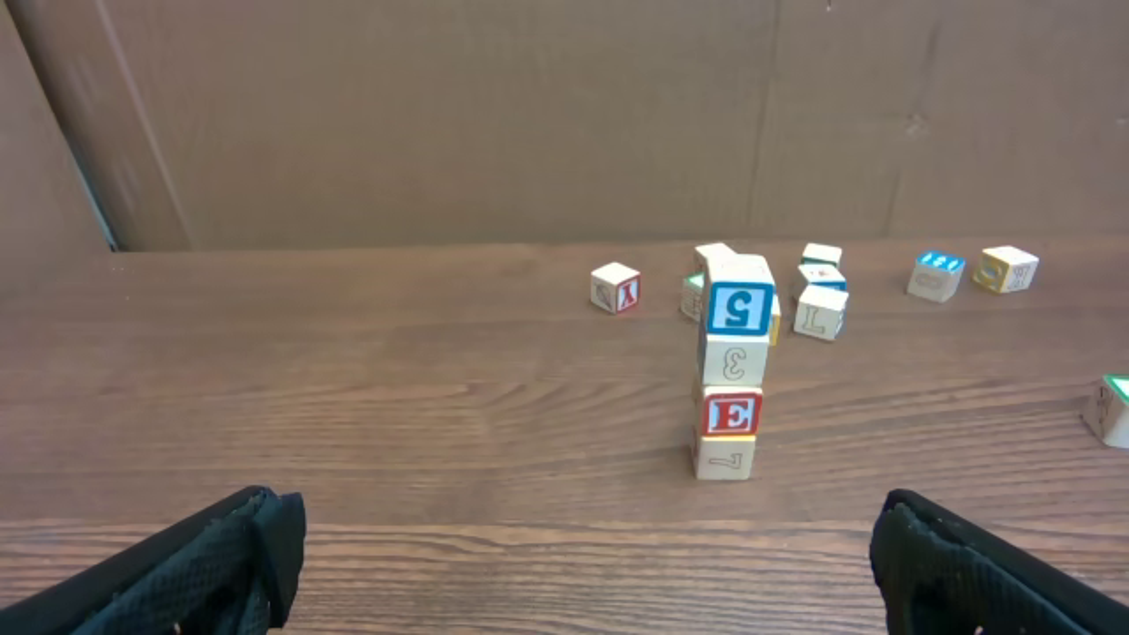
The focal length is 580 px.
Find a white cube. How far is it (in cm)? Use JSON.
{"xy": [939, 270], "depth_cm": 47.0}
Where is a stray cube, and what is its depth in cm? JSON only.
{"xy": [821, 309], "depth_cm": 42.8}
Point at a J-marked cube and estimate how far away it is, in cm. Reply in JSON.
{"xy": [613, 279], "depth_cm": 47.2}
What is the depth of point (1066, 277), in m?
0.510
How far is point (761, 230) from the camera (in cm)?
61.7
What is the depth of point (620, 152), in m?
0.583
